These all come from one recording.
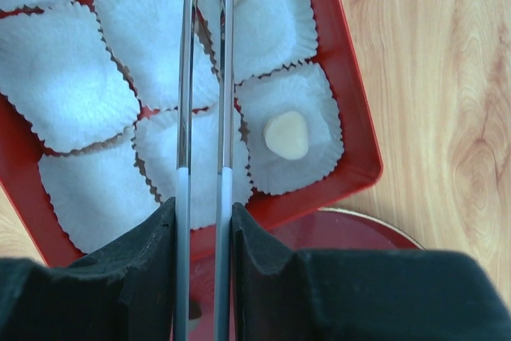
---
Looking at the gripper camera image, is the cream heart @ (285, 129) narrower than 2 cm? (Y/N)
N
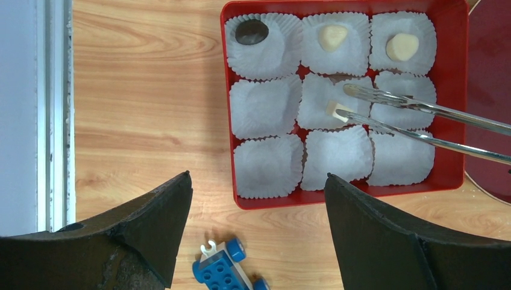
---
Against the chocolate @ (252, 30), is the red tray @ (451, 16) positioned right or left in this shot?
Right
